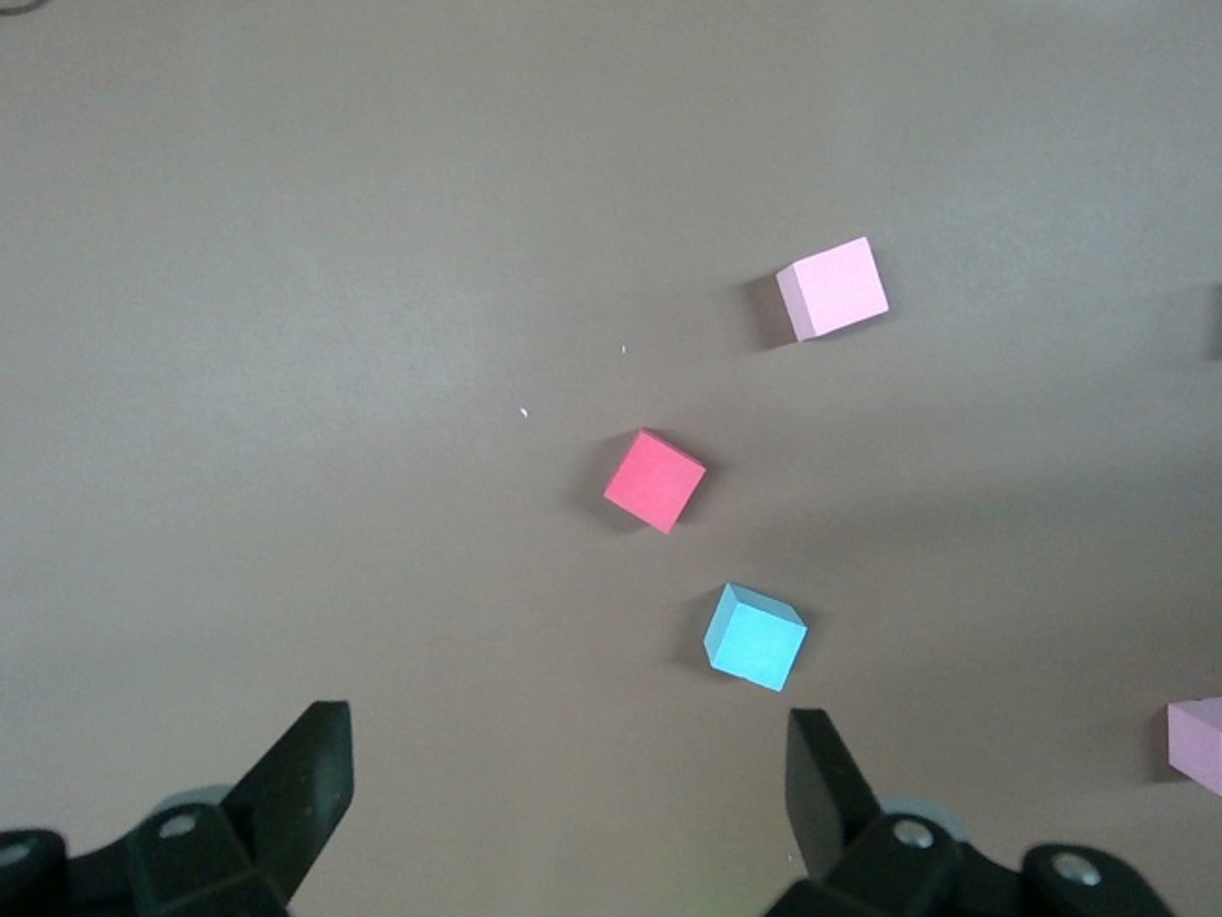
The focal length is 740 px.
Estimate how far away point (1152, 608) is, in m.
0.663
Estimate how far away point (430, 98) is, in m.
0.607
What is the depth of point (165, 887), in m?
0.090
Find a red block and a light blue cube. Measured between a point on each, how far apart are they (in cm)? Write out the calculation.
Red block: at (655, 480), depth ≈ 58.4 cm
Light blue cube: at (753, 637), depth ≈ 60.9 cm
Offset across the image ≈ 15.3 cm
Depth offset = 60.9 - 58.4 = 2.5 cm
Distance = √(offset across the image² + depth offset²) = √(15.3² + 2.5²) = 15.5 cm
